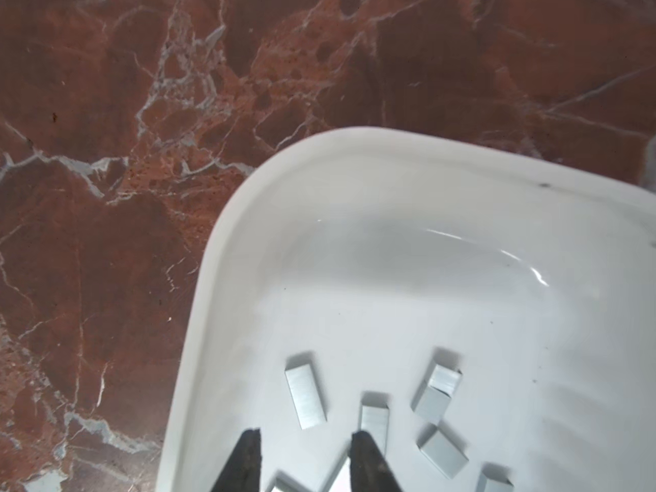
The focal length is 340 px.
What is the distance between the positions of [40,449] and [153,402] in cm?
6.2

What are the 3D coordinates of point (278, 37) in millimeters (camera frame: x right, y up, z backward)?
(-25, 96, -169)

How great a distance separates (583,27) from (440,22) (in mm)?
68

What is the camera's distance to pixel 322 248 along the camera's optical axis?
162mm

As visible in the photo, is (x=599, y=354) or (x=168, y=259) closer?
(x=599, y=354)

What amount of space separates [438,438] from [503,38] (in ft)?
0.590

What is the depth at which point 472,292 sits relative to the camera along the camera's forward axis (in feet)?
0.543

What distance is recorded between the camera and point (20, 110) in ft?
0.529

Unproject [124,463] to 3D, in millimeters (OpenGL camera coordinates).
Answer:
(-101, -101, -161)

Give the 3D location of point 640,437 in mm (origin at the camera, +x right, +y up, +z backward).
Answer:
(103, -60, -123)

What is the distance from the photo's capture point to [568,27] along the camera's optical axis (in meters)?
0.176

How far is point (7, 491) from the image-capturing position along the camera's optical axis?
0.158m

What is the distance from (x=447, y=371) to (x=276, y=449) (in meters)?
0.087

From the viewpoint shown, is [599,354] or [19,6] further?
[19,6]

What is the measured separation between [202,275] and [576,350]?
5.85 inches

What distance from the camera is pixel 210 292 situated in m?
0.101

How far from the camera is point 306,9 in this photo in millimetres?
169

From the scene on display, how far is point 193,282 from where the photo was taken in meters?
0.164

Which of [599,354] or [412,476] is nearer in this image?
[599,354]

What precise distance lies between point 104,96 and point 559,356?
239 mm

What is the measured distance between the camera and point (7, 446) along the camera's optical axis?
6.23 inches
